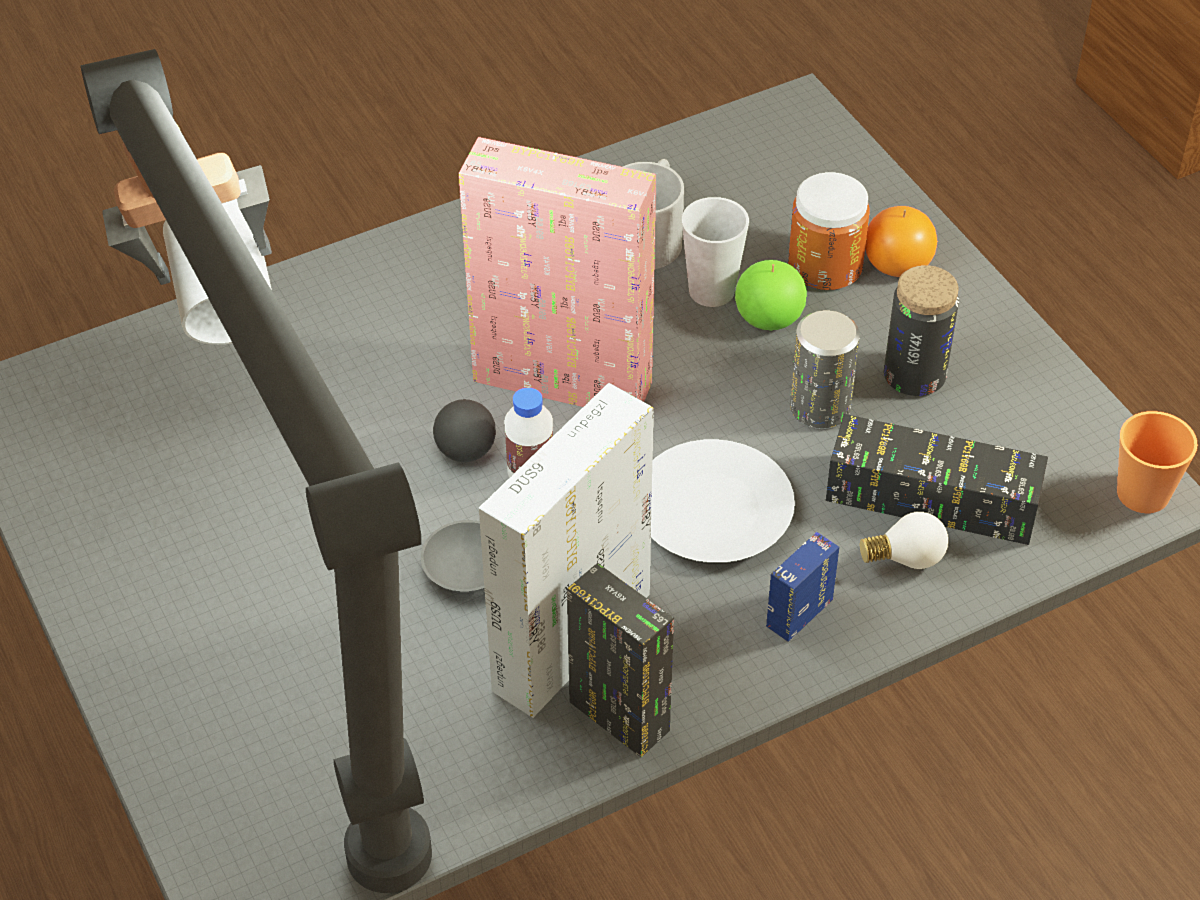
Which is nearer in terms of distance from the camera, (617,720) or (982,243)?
(617,720)

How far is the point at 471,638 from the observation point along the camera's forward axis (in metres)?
2.18

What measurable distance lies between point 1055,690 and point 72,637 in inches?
62.11

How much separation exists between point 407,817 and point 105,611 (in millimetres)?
443

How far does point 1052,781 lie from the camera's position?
309.6 centimetres

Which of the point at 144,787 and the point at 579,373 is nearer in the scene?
the point at 144,787

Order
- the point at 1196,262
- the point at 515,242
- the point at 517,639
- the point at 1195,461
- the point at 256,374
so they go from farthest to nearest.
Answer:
1. the point at 1196,262
2. the point at 1195,461
3. the point at 515,242
4. the point at 517,639
5. the point at 256,374

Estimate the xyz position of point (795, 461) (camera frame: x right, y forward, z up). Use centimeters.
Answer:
(20.8, 232.9, -1.2)

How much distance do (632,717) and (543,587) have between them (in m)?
0.16

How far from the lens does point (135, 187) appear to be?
78.90 inches

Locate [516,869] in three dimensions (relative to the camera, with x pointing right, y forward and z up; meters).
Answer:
(-0.115, 3.006, -0.577)

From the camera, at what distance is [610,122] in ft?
13.26

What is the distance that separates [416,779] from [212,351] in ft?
2.38

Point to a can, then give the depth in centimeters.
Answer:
(824, 369), 228.4 centimeters

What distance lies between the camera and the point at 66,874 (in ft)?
9.86

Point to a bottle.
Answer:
(526, 428)

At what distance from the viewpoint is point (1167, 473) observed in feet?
7.27

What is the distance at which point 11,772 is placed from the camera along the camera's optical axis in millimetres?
3113

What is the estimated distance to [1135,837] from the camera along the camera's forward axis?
303.6 centimetres
